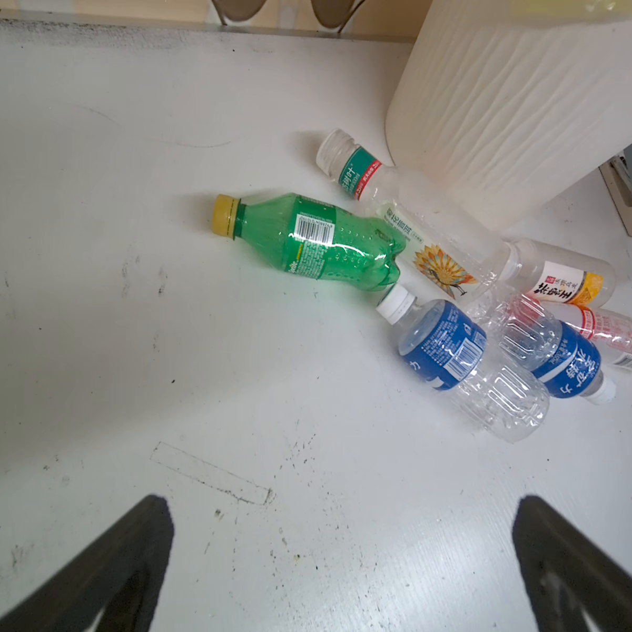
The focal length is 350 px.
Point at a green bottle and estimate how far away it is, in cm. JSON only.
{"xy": [308, 235], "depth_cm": 27.5}
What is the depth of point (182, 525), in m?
0.23
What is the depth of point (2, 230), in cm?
25.6
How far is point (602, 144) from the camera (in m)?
0.30
